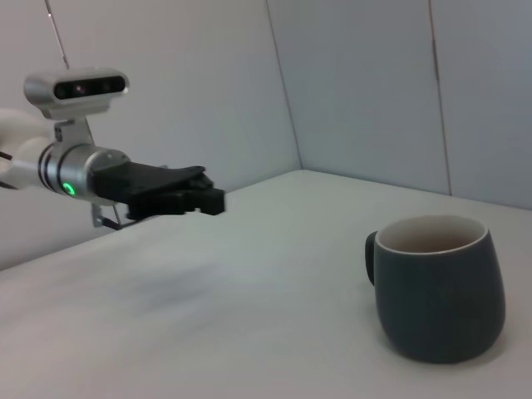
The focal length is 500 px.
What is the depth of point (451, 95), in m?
0.63
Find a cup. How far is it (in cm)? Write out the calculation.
Location: (433, 265)
Opposite edges: (420, 216), (456, 362)
Size in the image = sqrt((456 - 420)^2 + (362 - 216)^2) = 150 px
Physical size: about 11.1 cm
Depth = focal length * physical size / size in the image = 500 * 11.1 / 150 = 37.0 cm
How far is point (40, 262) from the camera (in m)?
0.79
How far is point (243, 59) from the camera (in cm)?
93.2
